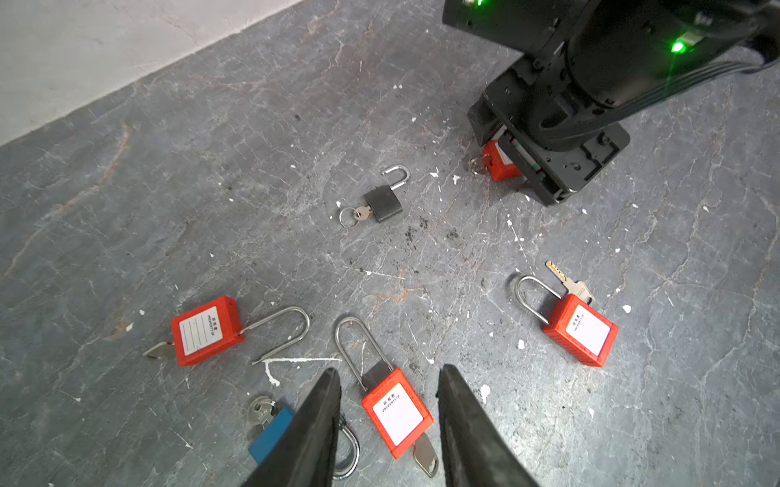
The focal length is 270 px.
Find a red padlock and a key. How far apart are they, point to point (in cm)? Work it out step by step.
Red padlock: at (583, 332), depth ≈ 23.5 cm
Key: at (578, 288), depth ≈ 26.8 cm
Difference in the image plane ≈ 3.4 cm
Depth difference = 26.8 - 23.5 = 3.3 cm
Straight-line distance = √(difference in the image plane² + depth difference²) = √(3.4² + 3.3²) = 4.7 cm
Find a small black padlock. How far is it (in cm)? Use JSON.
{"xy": [383, 201], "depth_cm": 28.3}
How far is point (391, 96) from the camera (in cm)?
34.7
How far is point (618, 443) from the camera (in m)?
0.224
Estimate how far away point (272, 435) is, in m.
0.210
